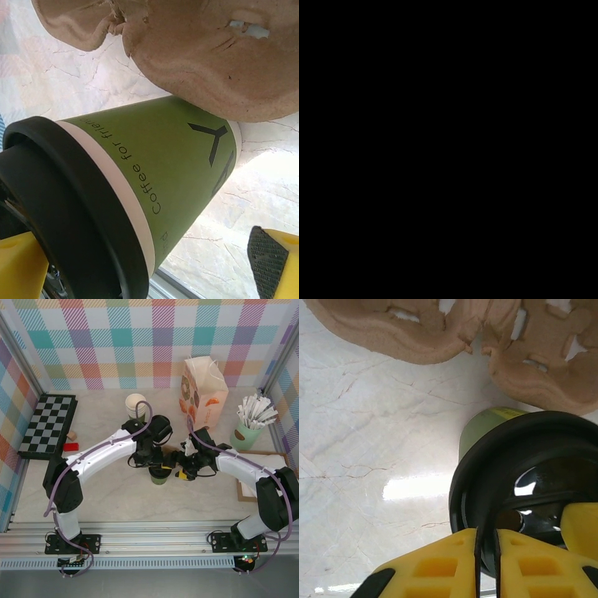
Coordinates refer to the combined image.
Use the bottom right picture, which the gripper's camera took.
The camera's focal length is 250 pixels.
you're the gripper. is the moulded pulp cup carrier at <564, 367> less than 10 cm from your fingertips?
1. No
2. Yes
1

